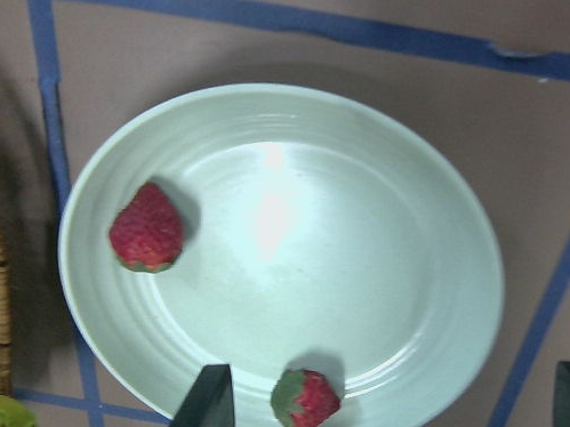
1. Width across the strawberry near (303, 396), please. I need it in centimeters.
3.3 cm
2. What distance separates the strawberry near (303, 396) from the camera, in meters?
0.267 m
